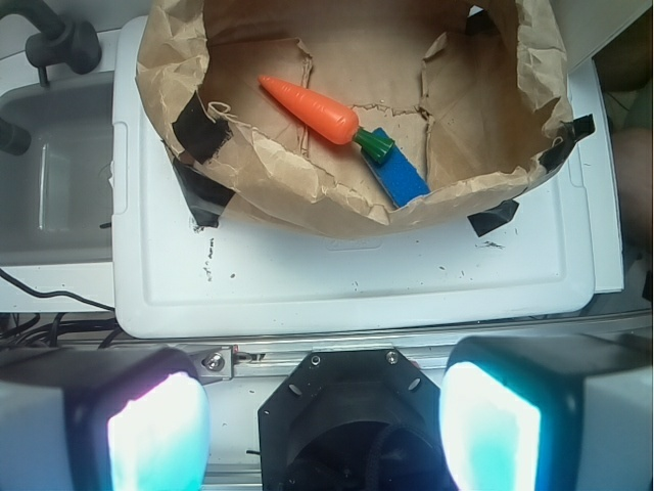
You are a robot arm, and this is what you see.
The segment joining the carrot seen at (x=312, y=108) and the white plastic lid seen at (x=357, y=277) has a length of 5.5 inches.
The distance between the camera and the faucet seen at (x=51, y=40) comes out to 10.9 inches.
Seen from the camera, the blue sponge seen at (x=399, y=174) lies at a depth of 10.2 inches.
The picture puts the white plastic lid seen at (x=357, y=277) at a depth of 11.0 inches.
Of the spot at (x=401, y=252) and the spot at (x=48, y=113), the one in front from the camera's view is the spot at (x=401, y=252).
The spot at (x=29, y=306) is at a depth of 11.6 inches.
